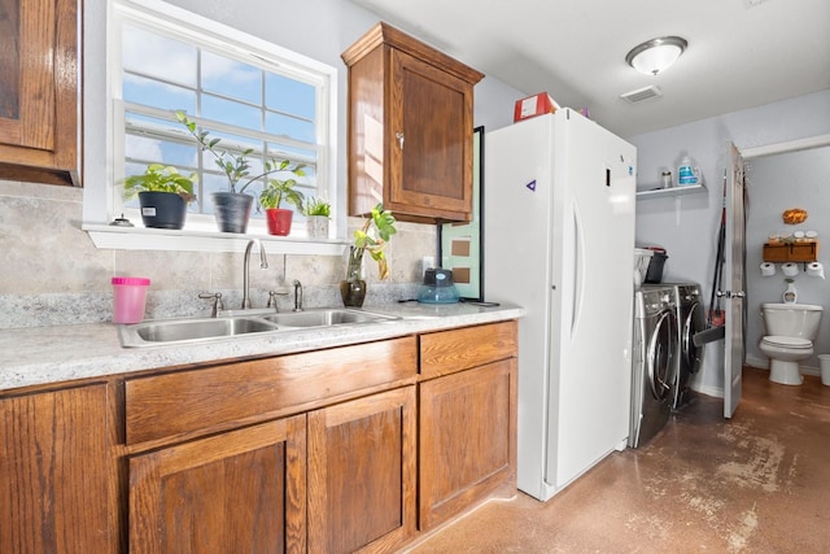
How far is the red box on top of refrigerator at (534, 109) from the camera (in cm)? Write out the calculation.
Edge pixels: (513, 117), (559, 104)
Physical size ≈ 25.6 cm
Apparent size = sqrt((559 - 513)^2 + (117 - 104)^2) = 48 px
Focal length ≈ 400 px
Depth = focal length * physical size / apparent size = 400 * 25.6 / 48 = 213.3 cm
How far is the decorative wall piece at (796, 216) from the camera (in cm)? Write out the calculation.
Edge pixels: (782, 218), (808, 214)
Physical size ≈ 27.2 cm
Apparent size = sqrt((808 - 782)^2 + (218 - 214)^2) = 26 px
Depth = focal length * physical size / apparent size = 400 * 27.2 / 26 = 418.5 cm
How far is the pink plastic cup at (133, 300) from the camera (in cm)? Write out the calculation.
Edge pixels: (131, 276), (131, 324)
Physical size ≈ 15.9 cm
Apparent size = 324 - 276 = 48 px
Depth = focal length * physical size / apparent size = 400 * 15.9 / 48 = 132.5 cm
